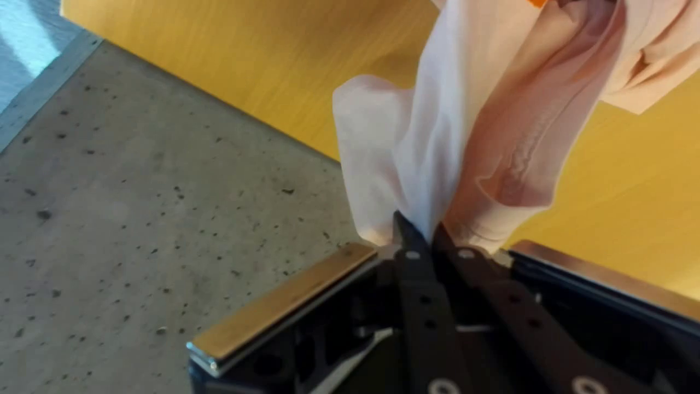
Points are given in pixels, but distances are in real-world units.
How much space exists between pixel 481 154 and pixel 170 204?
0.716 feet

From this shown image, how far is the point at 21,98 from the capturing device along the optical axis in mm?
273

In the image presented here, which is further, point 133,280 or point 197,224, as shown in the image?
point 197,224

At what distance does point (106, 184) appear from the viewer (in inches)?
10.55

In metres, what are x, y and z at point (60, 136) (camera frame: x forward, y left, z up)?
(0.266, 0.192, 0.041)

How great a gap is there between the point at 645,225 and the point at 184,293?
46.5 cm

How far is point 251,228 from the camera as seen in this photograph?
316 mm

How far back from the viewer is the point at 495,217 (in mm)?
168

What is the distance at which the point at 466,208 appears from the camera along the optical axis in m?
0.169

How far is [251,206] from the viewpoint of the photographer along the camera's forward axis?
0.327m

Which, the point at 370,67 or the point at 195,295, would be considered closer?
the point at 195,295

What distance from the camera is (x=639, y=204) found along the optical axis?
41.2cm

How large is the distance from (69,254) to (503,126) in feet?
0.816

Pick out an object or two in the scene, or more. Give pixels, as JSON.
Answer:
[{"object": "soft pink cloth", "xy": [506, 114]}]

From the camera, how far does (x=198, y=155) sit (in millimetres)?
320

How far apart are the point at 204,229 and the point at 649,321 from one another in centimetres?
26.4

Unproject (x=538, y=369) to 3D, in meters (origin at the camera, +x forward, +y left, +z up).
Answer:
(0.075, -0.035, -0.032)

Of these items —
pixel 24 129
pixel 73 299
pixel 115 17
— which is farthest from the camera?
pixel 115 17
